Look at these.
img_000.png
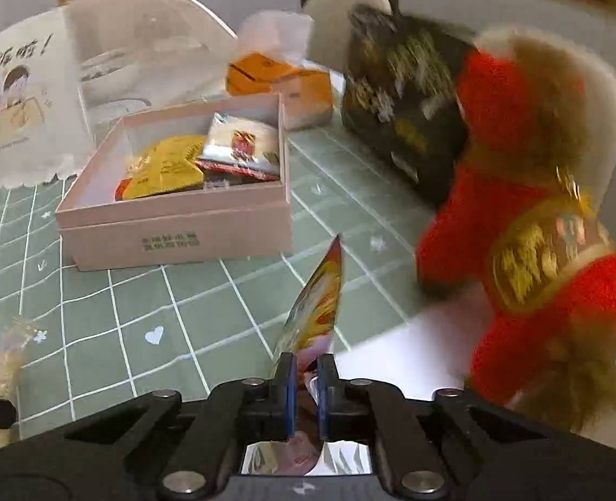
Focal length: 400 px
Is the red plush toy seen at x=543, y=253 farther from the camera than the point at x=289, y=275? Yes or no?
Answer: no
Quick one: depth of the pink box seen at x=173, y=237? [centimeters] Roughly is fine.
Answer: 31 centimetres
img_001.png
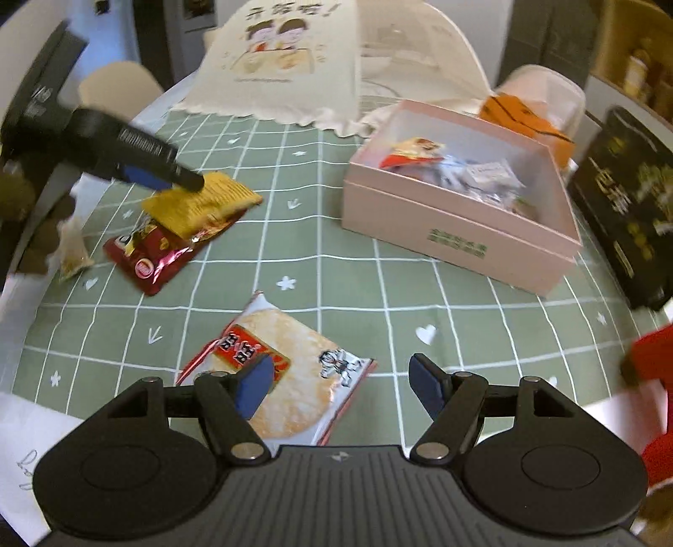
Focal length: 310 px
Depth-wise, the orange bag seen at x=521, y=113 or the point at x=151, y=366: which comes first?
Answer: the point at x=151, y=366
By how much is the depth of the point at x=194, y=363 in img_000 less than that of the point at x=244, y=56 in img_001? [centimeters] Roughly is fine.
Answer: 17 centimetres
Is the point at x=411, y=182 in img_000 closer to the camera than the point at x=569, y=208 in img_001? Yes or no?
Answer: no
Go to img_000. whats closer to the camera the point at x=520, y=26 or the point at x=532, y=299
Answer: the point at x=532, y=299
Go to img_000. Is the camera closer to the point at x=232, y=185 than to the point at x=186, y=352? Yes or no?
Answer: no
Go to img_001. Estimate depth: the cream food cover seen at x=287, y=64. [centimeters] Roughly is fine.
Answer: 41 centimetres
